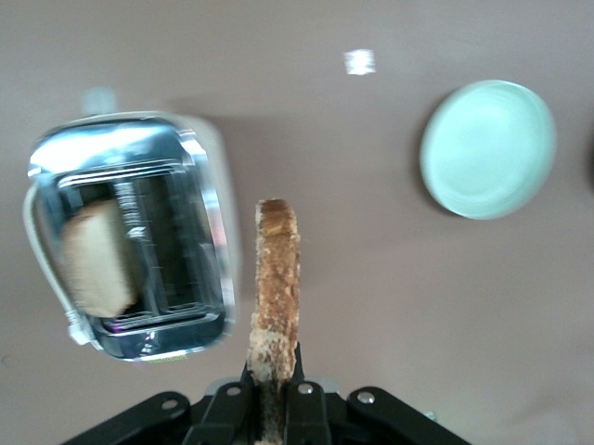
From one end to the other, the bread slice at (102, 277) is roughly 4.1 in.
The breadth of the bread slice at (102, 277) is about 2.4 in.
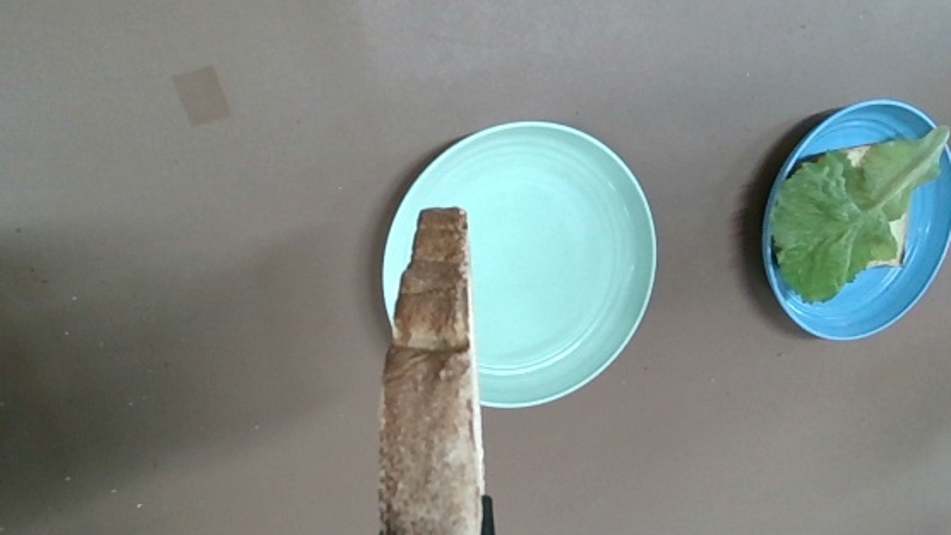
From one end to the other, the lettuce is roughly 6.5 in.
